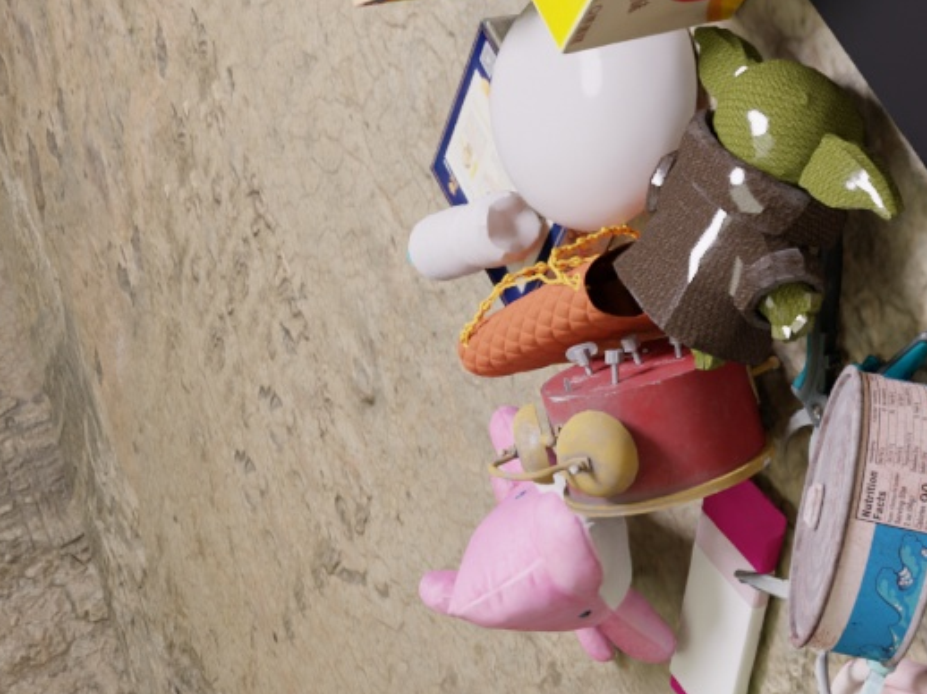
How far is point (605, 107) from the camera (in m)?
0.893
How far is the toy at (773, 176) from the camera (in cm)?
78.5
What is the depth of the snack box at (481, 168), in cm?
103.2
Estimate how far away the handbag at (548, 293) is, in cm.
92.1
